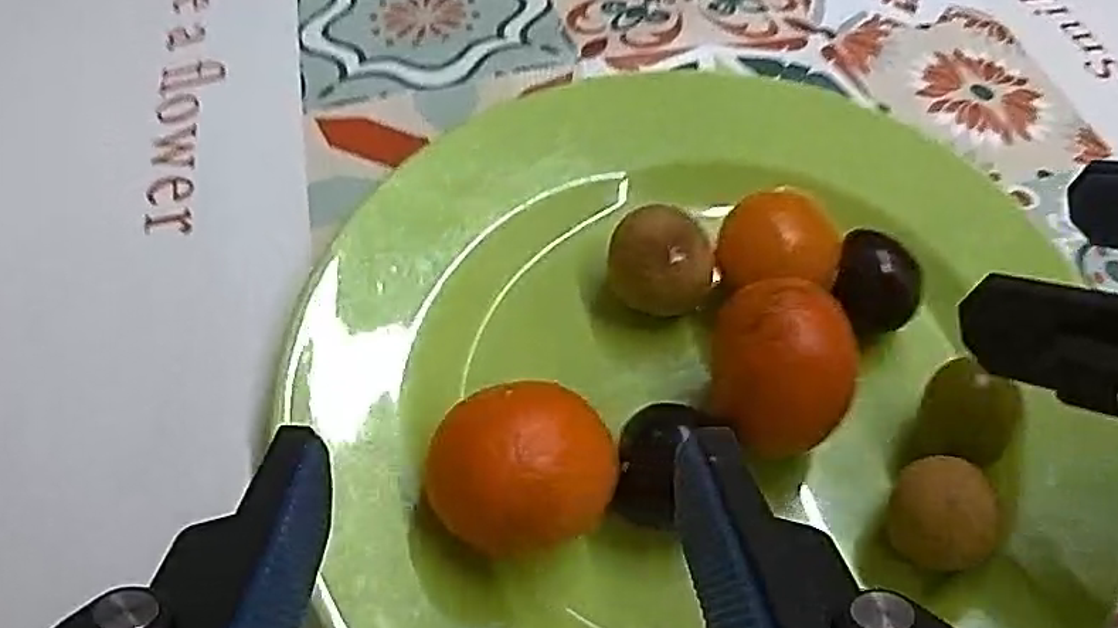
### So how far away from us is the orange seen at 524,455 in this picture (millimeters)? Number only.
163

### How wide is the orange seen at 524,455 from the gripper's point of view (millimeters)? Number only.
39

